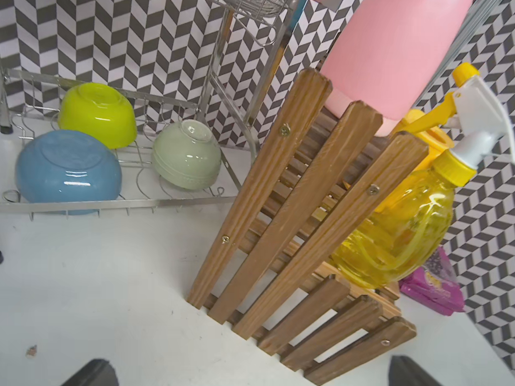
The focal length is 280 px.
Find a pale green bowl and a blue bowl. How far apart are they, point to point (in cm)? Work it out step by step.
Pale green bowl: pixel (187, 153), depth: about 41.1 cm
Blue bowl: pixel (67, 167), depth: about 32.0 cm
Offset in the image plane: about 12.9 cm
Depth offset = 41.1 - 32.0 = 9.1 cm
Total distance = sqrt(offset in the image plane^2 + depth offset^2) = sqrt(12.9^2 + 9.1^2) = 15.8 cm
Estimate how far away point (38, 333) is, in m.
0.287
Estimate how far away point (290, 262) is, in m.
0.275
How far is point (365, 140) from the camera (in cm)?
18.9
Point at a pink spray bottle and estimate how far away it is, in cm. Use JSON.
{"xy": [397, 35], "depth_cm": 20.3}
